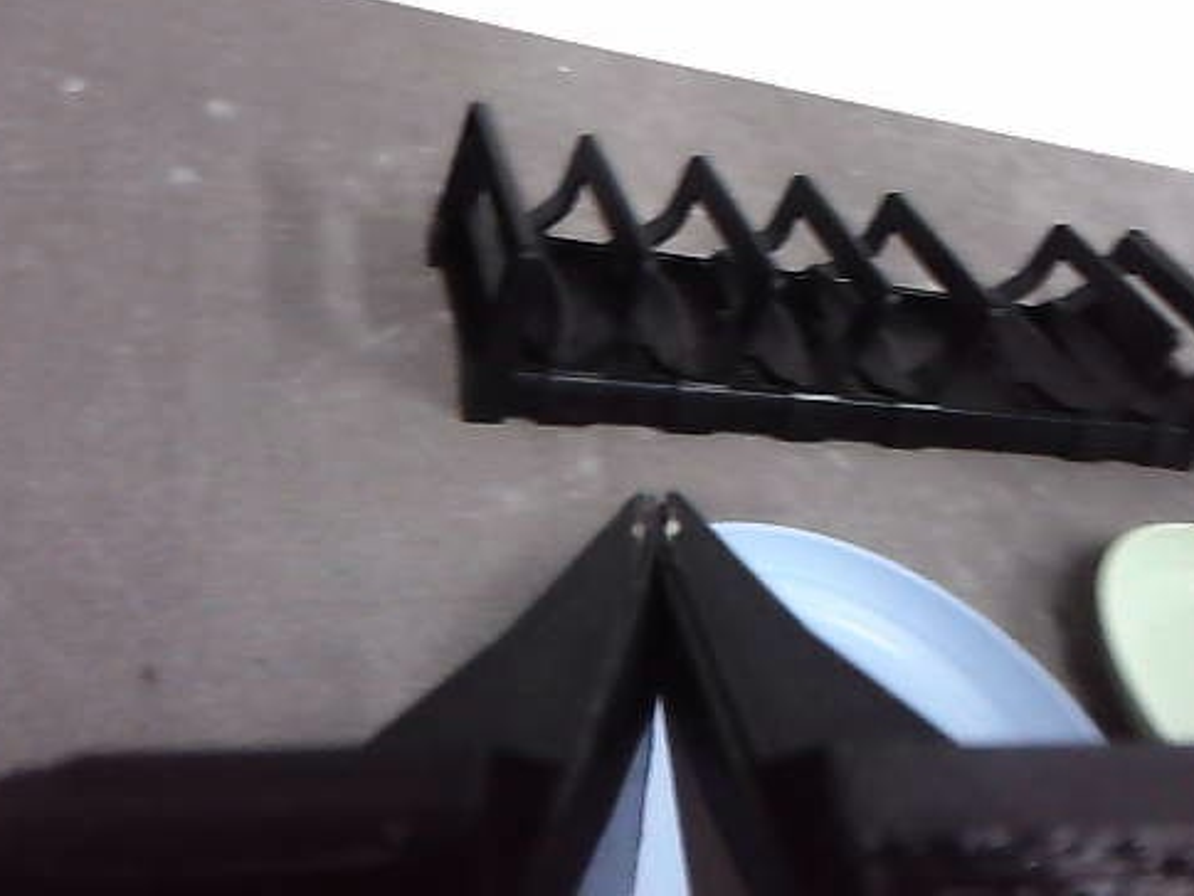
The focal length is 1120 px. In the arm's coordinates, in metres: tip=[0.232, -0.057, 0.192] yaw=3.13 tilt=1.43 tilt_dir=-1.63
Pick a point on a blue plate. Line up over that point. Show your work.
Blue plate: pixel (881, 652)
Going straight down, the gripper lands: below the picture
Offset right in the picture ~ 0.142 m
Offset up in the picture ~ 0.178 m
Picture right, in the arm's axes = (cos(yaw), sin(yaw)) = (cos(3.13), sin(3.13)) = (-1.000, 0.012)
Picture up, in the arm's axes = (-sin(yaw), cos(yaw)) = (-0.012, -1.000)
Move = offset right * picture right + offset up * picture up = 0.142 * (-1.000, 0.012) + 0.178 * (-0.012, -1.000) = (-0.144, -0.176) m
New position = tip + move = (0.232, -0.057) + (-0.144, -0.176) = (0.088, -0.233) m
Length of the move = sqrt((-0.144)**2 + (-0.176)**2) = 0.227 m
Already lined up (within 0.02 m)? 0.227 >= 0.02, so no
